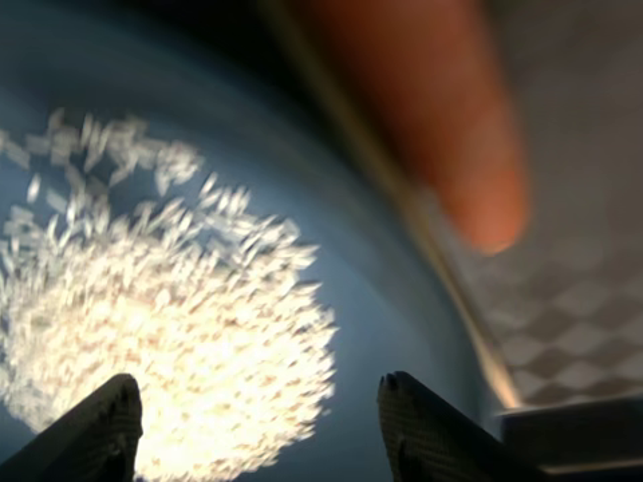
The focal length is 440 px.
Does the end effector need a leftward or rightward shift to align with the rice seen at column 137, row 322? Left.
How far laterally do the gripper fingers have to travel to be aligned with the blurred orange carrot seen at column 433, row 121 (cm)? Right: 4.1 cm.
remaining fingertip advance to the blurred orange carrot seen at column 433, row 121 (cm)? Approx. 3.2 cm.
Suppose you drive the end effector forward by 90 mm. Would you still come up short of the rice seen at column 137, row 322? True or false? False.
